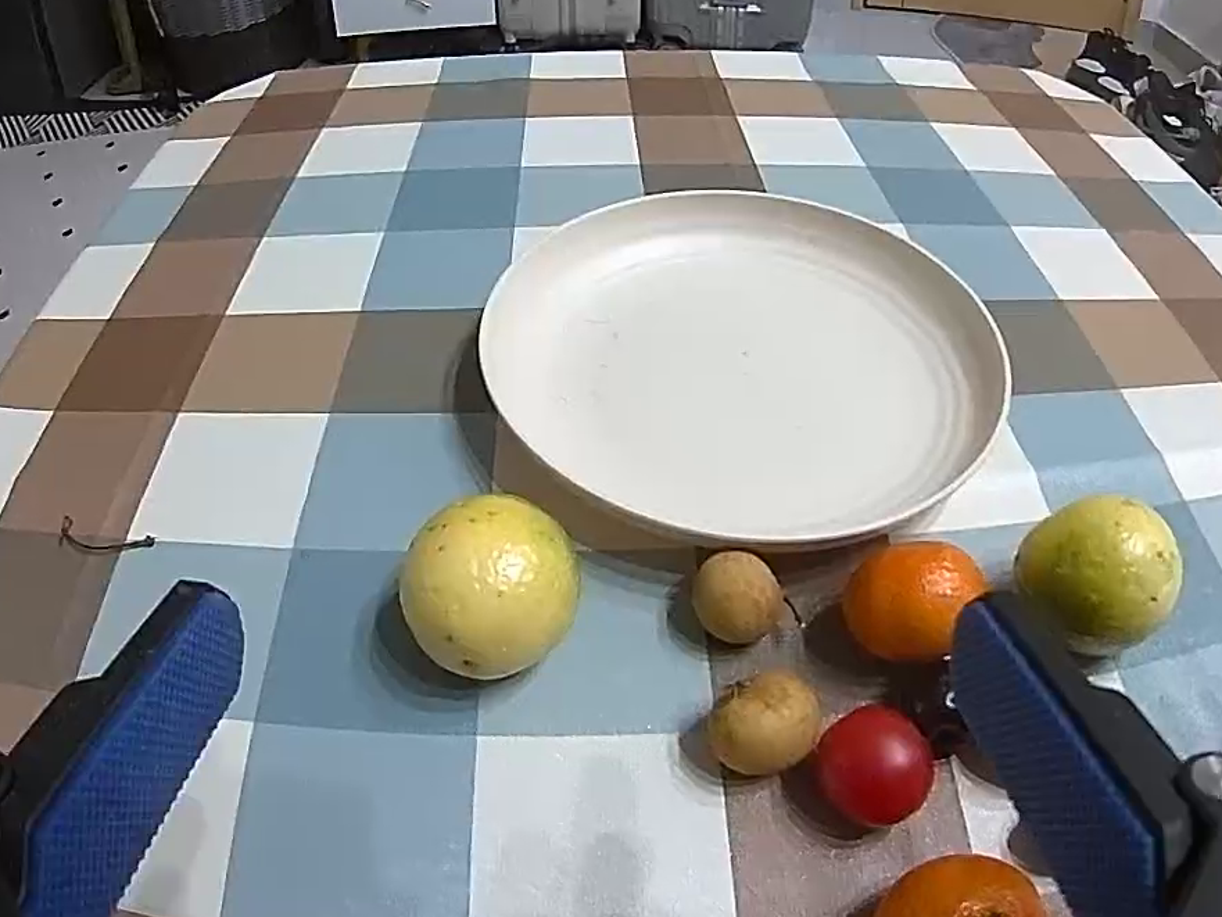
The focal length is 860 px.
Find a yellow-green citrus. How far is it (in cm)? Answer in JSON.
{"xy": [491, 584], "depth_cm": 20.8}
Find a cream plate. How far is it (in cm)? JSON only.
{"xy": [745, 383], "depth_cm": 32.2}
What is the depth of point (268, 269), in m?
0.397
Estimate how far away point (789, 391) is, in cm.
31.9
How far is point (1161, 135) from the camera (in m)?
1.585
